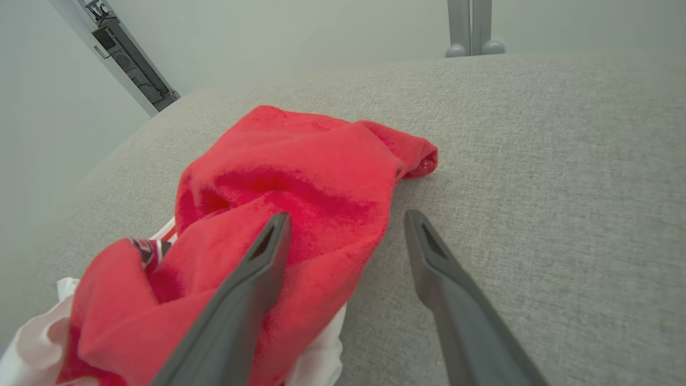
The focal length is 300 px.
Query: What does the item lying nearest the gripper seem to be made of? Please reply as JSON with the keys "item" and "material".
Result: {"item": "red cloth", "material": "soft, fuzzy fabric, possibly fleece"}
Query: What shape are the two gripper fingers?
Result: They are long and narrow, with blunt tips.
Query: As seen in the photo, which lies farther from the camera: pixel <554, 190> or pixel <234, 231>? Reply in plain English.
Result: Probably pixel <554, 190>.
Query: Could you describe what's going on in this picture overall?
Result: A crumpled red cloth with some white material beneath it lies on a grey, textured surface, between and beside the two dark fingers of a gripper. Pale, plain surfaces rise behind it, with a pair of grey upright bars at the top and a dark, narrow object in the upper left corner.
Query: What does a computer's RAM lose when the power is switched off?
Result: The data stored in it
